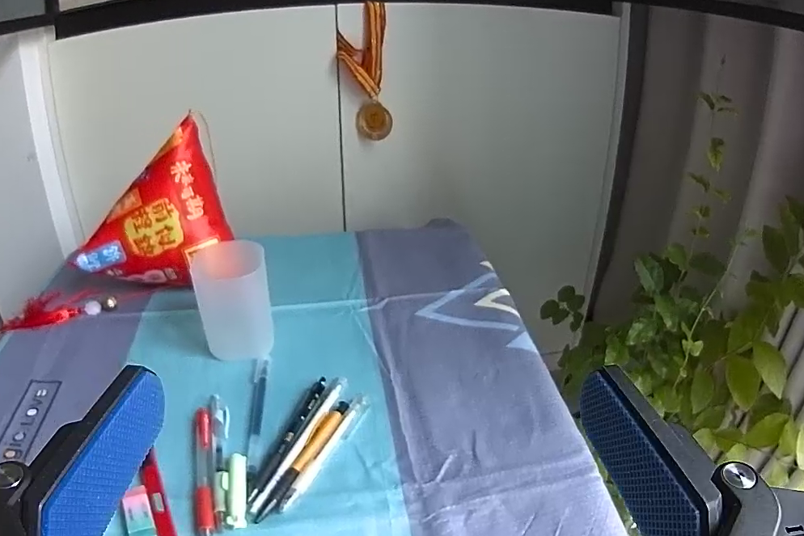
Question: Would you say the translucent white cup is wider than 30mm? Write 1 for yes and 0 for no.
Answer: 1

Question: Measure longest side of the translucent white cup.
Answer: 113mm end to end.

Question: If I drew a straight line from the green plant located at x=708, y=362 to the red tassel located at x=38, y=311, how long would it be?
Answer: Close to 848mm.

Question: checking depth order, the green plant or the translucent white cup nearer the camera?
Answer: Going with the translucent white cup.

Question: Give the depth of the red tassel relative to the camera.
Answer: The camera is 492mm from the red tassel.

